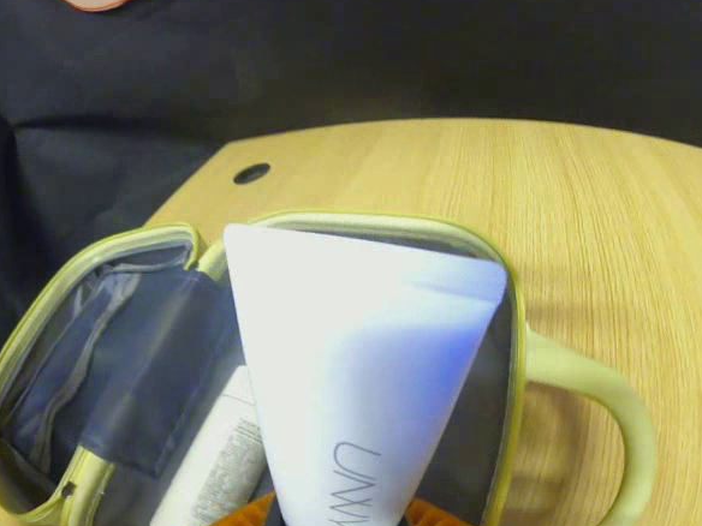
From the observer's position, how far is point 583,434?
0.554ft

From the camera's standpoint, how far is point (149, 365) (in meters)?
0.203

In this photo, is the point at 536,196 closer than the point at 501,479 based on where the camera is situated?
No

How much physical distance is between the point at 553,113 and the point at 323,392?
1.539 ft

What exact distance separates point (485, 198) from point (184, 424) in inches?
12.49

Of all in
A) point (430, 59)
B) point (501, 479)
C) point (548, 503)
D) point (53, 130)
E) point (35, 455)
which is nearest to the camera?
point (501, 479)

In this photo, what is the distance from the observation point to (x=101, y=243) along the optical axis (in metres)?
0.346

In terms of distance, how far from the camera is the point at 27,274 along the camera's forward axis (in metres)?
0.561

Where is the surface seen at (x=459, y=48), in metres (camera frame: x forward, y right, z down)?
(0.352, 0.119, -0.274)

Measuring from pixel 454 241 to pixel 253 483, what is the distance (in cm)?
19.0

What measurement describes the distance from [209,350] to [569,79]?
0.468m

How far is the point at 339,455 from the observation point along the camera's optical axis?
71mm

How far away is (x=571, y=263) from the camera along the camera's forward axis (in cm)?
26.1

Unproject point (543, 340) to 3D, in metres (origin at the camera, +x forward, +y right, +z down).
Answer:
(0.172, 0.097, 0.040)

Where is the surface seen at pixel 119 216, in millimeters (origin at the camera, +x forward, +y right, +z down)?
(672, -454, -125)

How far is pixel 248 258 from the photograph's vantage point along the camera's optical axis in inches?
2.53

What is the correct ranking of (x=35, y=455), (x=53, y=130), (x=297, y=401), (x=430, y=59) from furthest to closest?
(x=53, y=130) > (x=430, y=59) > (x=35, y=455) > (x=297, y=401)

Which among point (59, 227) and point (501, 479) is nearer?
point (501, 479)

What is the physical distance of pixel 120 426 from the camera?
0.556 feet

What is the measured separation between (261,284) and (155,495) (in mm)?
207

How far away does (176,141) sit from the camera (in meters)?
0.579

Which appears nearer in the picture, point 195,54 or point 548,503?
point 548,503

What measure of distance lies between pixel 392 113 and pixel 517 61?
183 mm
